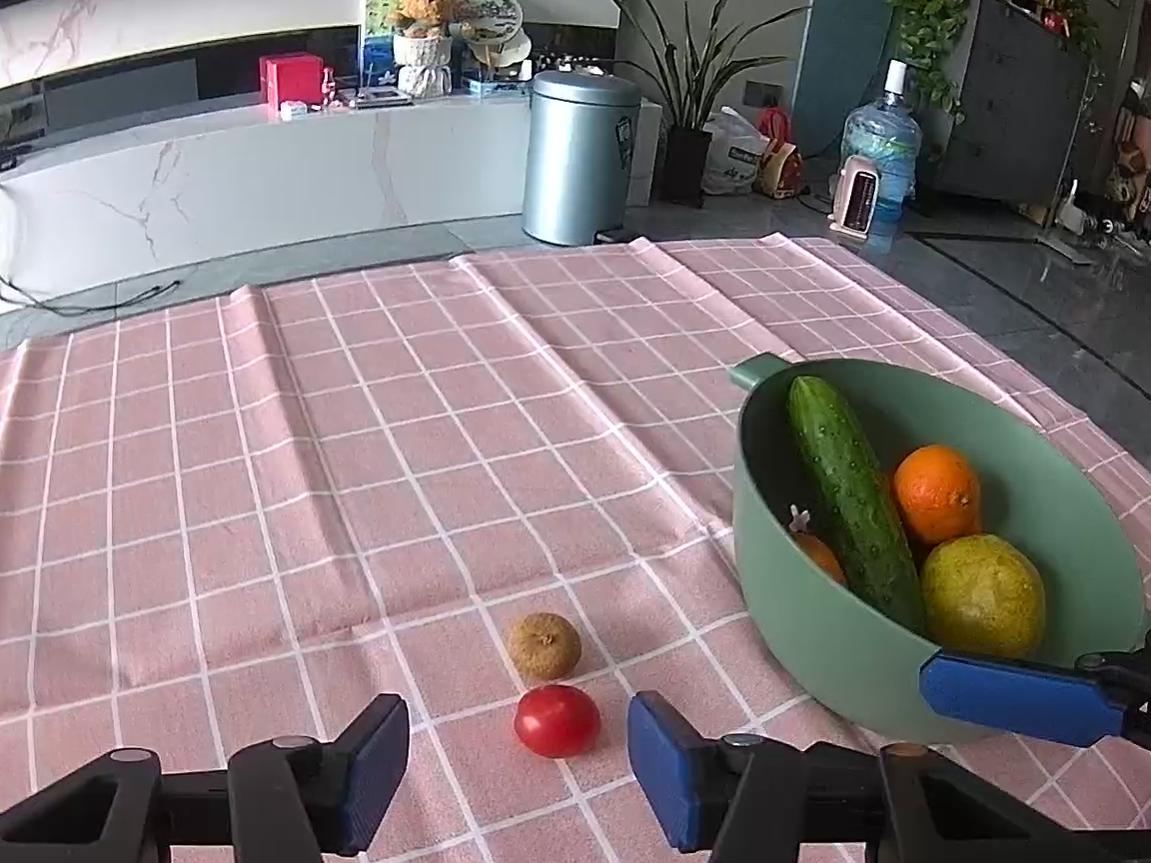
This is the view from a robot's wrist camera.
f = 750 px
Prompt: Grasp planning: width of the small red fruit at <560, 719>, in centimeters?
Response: 3.0 cm

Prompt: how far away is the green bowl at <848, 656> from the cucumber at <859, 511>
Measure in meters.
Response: 0.080 m

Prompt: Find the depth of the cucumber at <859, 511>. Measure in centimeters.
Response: 28.4 cm

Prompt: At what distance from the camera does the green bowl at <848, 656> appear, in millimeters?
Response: 230 mm

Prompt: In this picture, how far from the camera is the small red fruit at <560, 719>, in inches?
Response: 9.8 in

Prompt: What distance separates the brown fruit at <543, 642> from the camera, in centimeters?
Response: 27.2 cm

